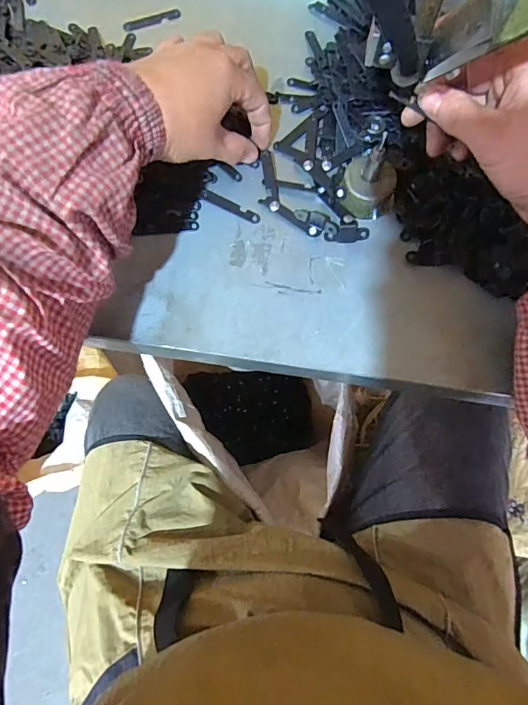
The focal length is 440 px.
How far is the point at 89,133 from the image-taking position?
225mm

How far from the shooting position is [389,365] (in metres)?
0.315

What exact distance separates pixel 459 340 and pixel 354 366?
81 millimetres

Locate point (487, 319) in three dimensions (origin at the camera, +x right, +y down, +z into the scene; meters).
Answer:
(0.164, -0.025, 0.322)

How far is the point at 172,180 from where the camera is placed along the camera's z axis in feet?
1.127

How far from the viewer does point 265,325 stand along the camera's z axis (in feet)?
1.062

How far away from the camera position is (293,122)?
36.8cm

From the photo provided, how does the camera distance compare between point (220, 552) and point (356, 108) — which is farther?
point (220, 552)

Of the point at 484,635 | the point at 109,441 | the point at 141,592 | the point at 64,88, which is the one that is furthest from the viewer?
the point at 109,441

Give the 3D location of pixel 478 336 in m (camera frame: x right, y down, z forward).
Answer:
(0.157, -0.012, 0.320)

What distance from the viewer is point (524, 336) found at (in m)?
0.277

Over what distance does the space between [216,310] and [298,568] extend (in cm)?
27.9

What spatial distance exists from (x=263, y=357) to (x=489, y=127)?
0.651 ft

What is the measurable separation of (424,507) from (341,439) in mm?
133

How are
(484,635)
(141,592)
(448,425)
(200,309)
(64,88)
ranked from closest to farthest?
(64,88), (200,309), (484,635), (141,592), (448,425)

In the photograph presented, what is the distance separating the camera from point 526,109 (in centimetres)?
23.8

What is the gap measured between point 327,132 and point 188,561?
1.419ft

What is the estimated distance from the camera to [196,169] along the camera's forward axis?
34.6 centimetres

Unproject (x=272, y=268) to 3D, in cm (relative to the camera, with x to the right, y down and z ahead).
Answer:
(0.6, -6.4, 33.6)

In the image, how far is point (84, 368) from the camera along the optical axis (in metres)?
0.994

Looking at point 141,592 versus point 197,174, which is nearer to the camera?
point 197,174

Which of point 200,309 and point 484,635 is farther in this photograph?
point 484,635

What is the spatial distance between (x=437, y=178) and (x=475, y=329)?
0.400 ft
